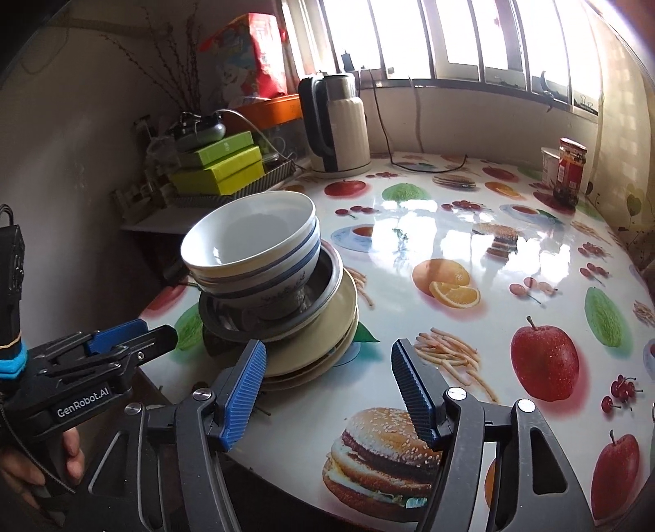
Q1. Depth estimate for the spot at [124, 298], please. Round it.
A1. Maybe 82 cm.

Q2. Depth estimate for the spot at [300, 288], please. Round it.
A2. Maybe 19 cm.

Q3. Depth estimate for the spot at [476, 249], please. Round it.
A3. Maybe 28 cm.

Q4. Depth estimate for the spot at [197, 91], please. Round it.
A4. Maybe 65 cm.

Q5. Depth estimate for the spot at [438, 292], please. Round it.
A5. Maybe 24 cm.

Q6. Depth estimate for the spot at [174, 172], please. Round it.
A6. Maybe 62 cm.

